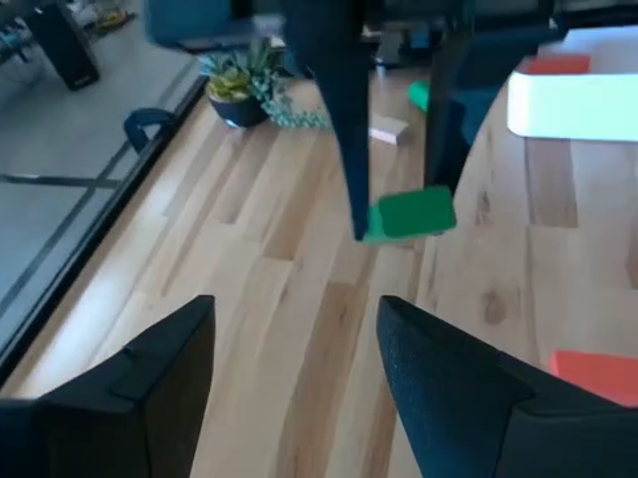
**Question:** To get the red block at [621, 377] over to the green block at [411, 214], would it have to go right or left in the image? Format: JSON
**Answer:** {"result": "left"}

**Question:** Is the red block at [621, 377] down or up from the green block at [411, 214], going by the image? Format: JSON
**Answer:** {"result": "down"}

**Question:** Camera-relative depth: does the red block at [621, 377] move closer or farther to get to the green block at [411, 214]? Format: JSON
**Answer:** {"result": "closer"}

